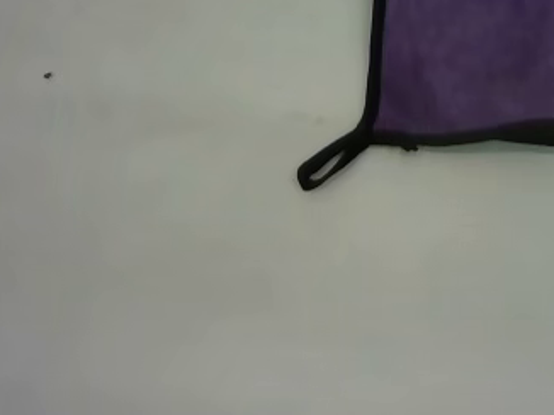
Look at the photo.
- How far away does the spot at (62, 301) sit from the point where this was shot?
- approx. 51.6 cm
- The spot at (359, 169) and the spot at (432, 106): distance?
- approx. 5.2 cm
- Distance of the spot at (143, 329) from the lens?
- approx. 50.6 cm
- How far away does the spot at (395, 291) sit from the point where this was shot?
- approx. 50.8 cm
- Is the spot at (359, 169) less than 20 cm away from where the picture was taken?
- nope
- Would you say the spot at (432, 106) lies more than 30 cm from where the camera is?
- yep
